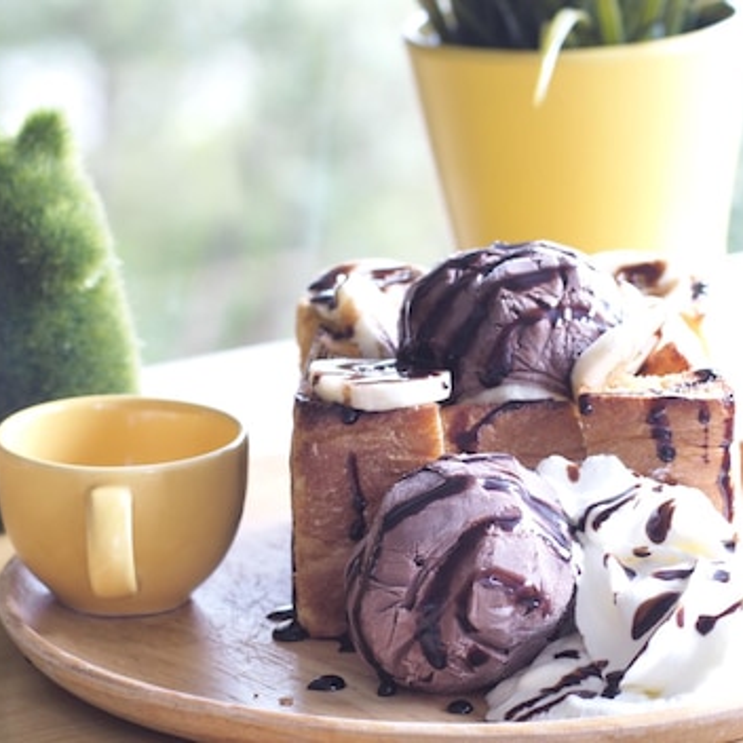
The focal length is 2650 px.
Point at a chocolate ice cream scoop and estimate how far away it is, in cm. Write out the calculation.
Position in the image: (461, 575)
Endpoints: (387, 678), (530, 471)
Apparent size = √((530 - 387)² + (678 - 471)²) = 252 px
Real size ≈ 6.4 cm
Depth = focal length · real size / apparent size = 2650 · 6.4 / 252 = 67.3 cm
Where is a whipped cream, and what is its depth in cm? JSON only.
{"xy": [657, 604], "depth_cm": 67.5}
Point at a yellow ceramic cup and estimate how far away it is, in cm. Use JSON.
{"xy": [121, 497], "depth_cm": 72.5}
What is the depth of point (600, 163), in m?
0.968
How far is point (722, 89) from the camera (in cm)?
97.7
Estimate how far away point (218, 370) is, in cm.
101.3
